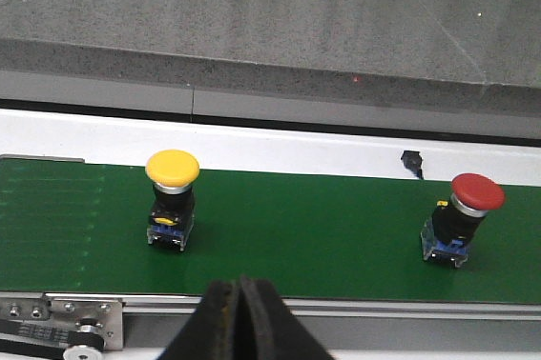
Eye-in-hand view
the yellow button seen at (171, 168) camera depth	33cm
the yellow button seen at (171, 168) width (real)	4cm
